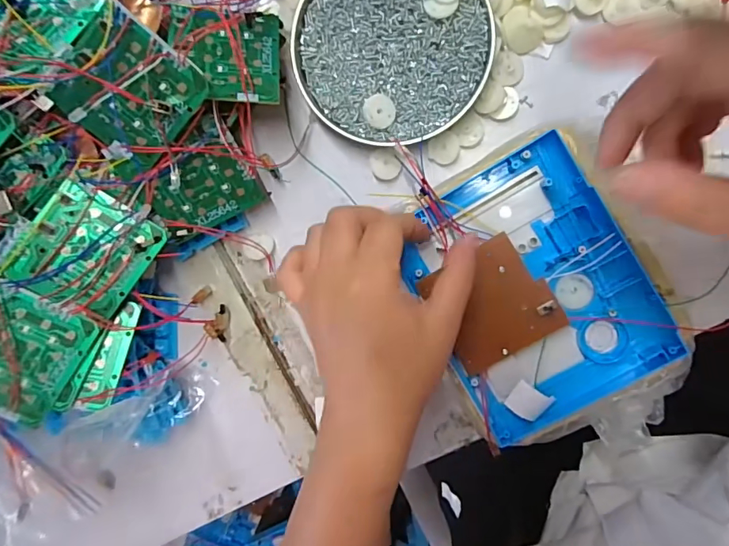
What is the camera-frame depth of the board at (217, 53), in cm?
30.1
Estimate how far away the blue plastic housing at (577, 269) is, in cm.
30.6
